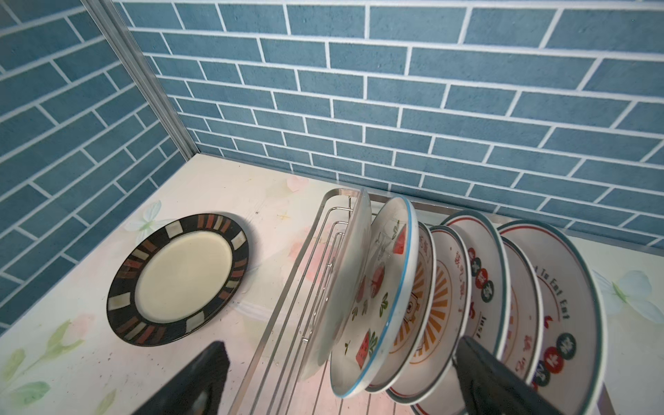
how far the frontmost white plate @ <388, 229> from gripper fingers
0.206 meters
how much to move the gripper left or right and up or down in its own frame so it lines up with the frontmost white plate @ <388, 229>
right by 0.065 meters, down by 0.054 meters
